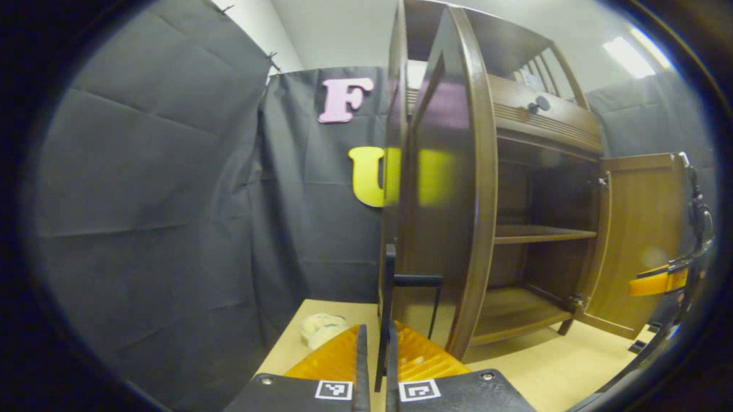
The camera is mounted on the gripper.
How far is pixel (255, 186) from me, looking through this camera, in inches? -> 41.7
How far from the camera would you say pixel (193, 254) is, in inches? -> 28.5
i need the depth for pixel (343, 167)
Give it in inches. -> 45.3
